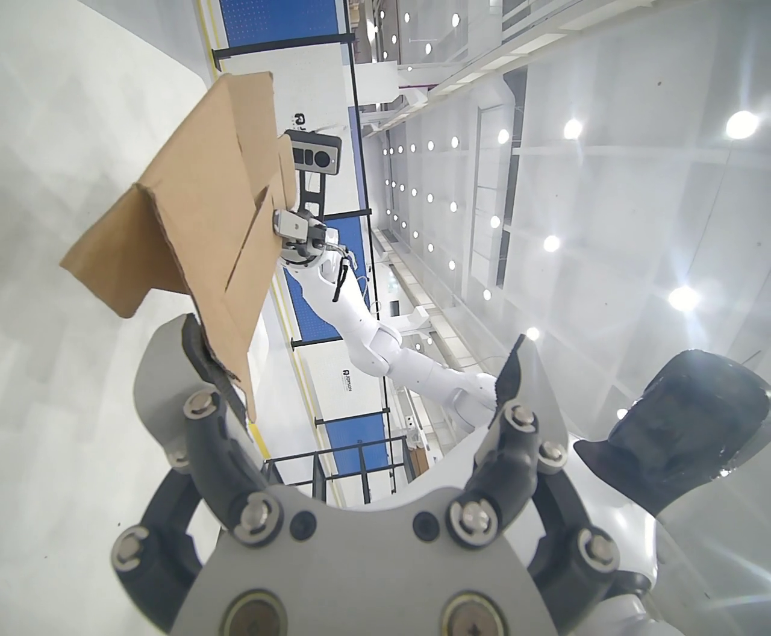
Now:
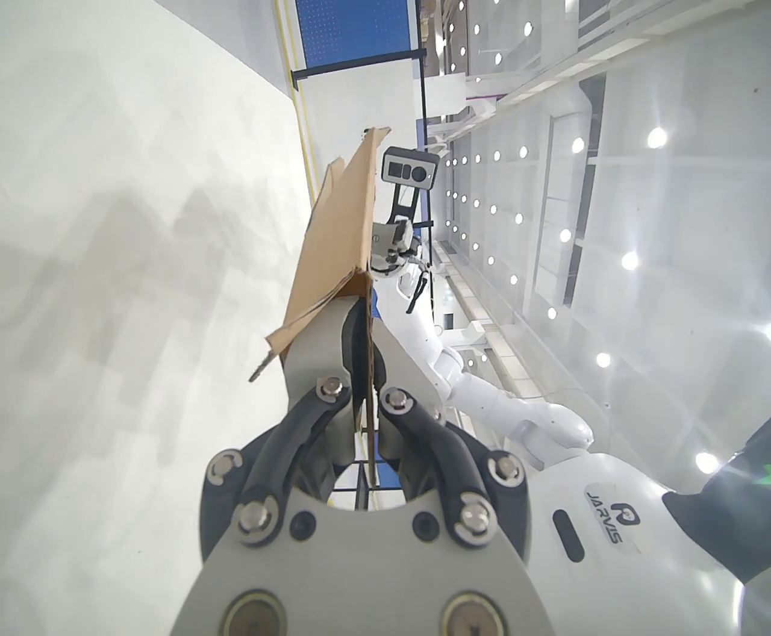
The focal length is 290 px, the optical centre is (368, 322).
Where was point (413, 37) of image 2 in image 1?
[340, 20]
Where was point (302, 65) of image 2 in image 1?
[224, 44]
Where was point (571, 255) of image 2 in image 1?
[501, 239]
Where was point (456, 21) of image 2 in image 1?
[387, 8]
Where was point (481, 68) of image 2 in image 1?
[412, 57]
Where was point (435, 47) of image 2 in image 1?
[367, 34]
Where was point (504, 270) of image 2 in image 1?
[443, 256]
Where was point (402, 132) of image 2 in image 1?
[335, 119]
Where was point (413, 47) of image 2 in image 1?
[341, 31]
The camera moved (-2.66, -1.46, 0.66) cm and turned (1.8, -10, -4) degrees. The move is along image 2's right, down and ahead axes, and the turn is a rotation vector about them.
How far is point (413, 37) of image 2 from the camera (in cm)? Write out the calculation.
Match in image 1: (340, 20)
Lens distortion: too large to triangulate
Depth by eye ≈ 229.9 cm
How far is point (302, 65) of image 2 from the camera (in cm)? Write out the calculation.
Match in image 1: (224, 44)
Lens distortion: too large to triangulate
Depth by eye ≈ 246.9 cm
